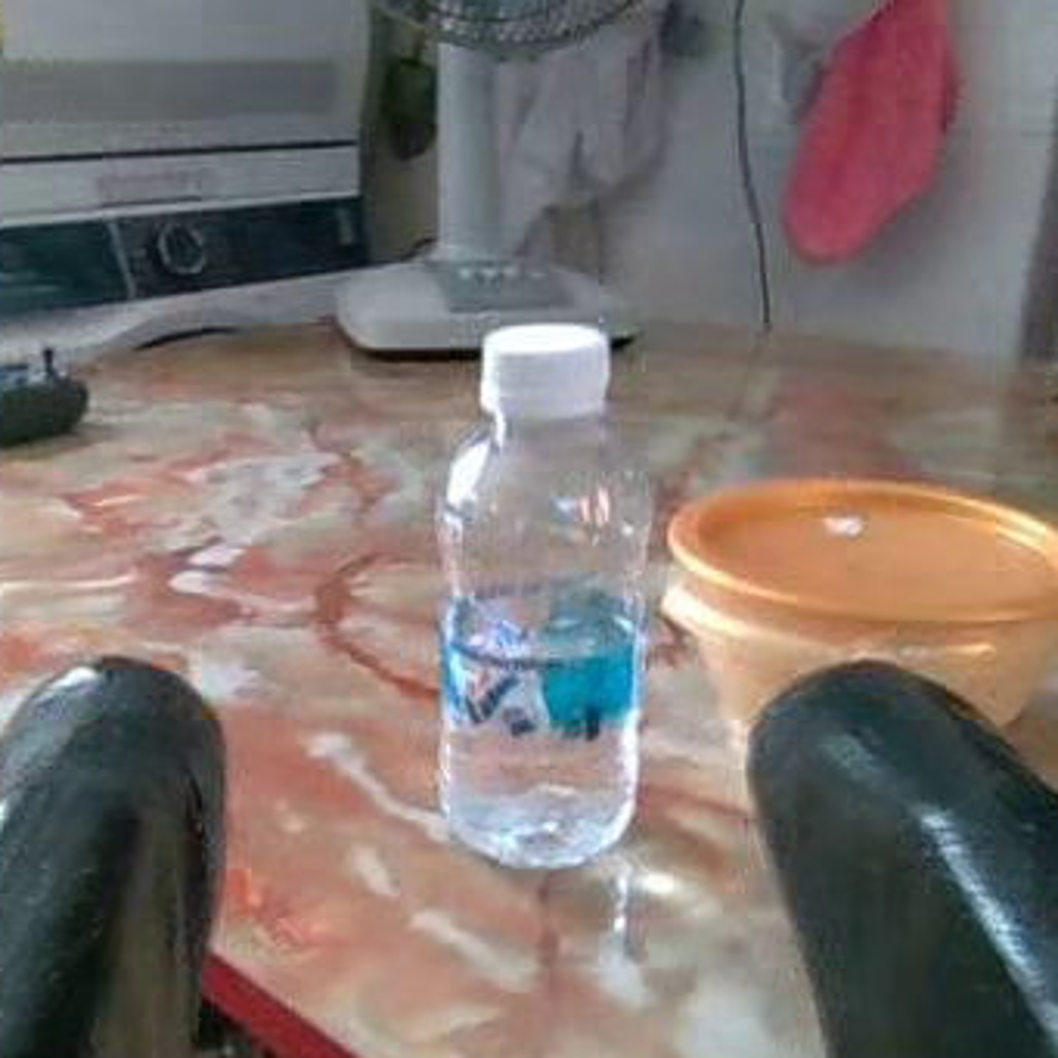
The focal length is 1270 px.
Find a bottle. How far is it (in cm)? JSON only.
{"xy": [538, 594], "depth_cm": 30.9}
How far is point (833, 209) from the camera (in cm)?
109.9
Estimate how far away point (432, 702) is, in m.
0.432
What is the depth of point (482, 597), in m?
0.315
